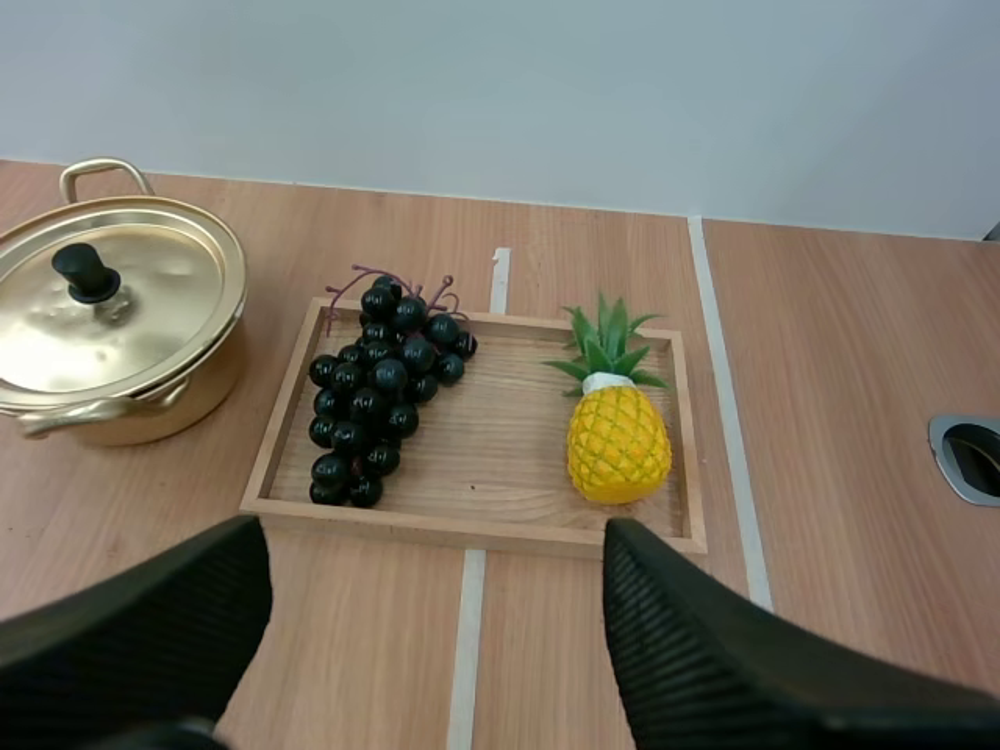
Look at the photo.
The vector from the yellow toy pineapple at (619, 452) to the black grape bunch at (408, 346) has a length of 5.6 inches.
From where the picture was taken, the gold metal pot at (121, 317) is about 13.6 inches away.
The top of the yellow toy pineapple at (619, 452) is 2.8 inches above the table.
